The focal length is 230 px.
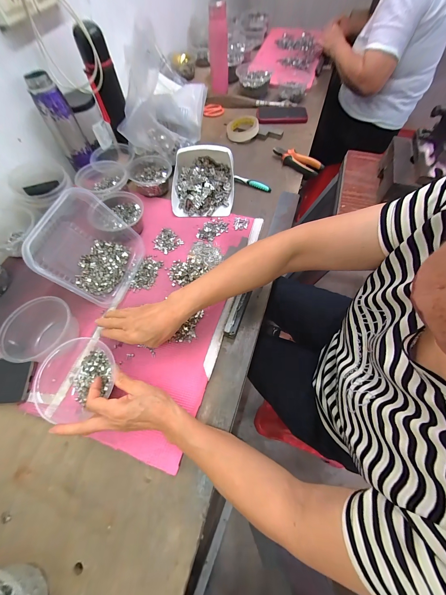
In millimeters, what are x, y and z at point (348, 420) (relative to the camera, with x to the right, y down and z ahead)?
(164, 160, 297)

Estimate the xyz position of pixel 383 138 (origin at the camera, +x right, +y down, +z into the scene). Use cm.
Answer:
(72.0, -71.6, 102.6)

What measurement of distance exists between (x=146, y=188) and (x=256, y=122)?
43.7 cm

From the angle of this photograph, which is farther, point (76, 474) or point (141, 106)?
point (141, 106)

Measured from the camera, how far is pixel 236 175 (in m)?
0.620

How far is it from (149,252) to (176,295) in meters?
0.197

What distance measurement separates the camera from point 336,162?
1.110 meters

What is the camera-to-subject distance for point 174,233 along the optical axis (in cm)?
53.9

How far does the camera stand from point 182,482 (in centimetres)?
33.4

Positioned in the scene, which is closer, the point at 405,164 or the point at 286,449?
the point at 405,164

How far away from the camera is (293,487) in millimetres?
295

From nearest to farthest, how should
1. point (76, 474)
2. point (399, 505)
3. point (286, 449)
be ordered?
point (399, 505), point (76, 474), point (286, 449)

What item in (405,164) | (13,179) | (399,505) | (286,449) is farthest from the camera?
(286,449)

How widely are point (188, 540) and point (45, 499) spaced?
21.7 centimetres

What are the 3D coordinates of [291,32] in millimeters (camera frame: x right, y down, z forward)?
(326, -1269, 1091)

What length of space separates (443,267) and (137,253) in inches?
19.68

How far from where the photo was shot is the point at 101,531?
31.4cm

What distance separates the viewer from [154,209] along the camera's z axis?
0.575m

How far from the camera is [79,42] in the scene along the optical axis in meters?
0.496

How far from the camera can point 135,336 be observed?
35.7 cm

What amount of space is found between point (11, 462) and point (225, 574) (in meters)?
0.823

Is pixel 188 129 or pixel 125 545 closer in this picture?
pixel 125 545

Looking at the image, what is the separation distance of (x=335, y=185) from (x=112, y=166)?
73.3 centimetres
